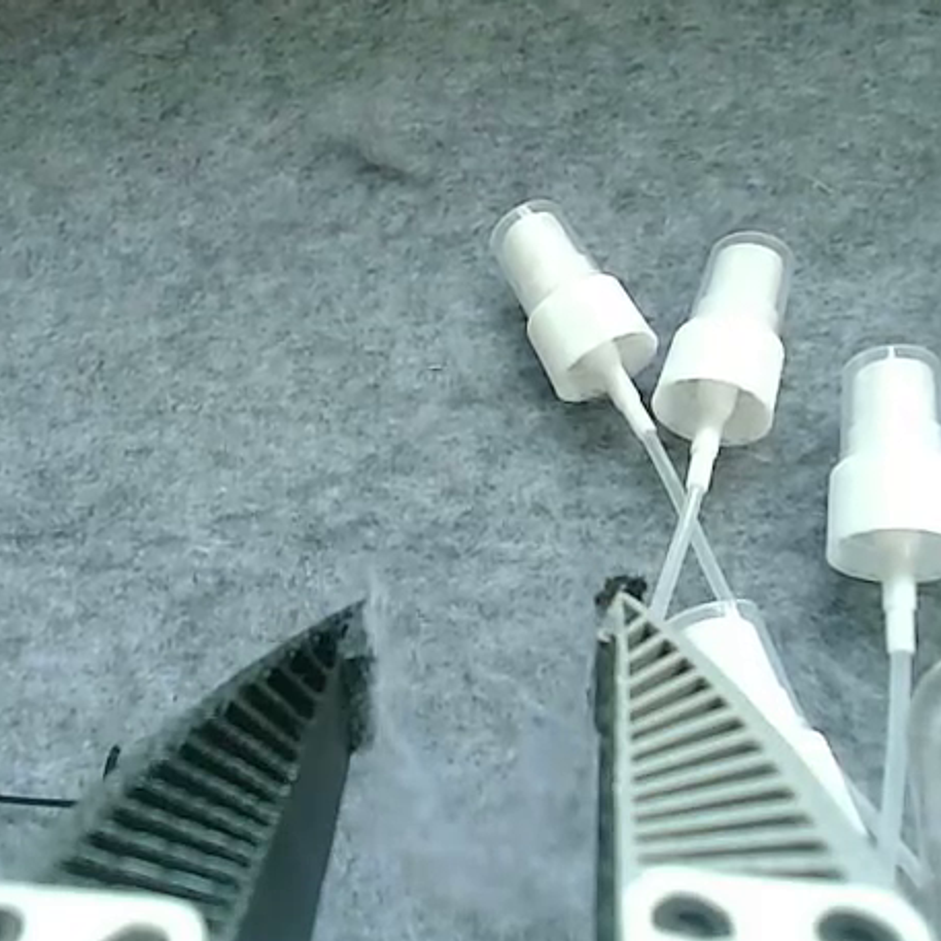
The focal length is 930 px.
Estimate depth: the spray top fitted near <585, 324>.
approx. 18.7cm

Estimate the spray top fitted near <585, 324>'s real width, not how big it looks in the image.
approx. 1.9cm

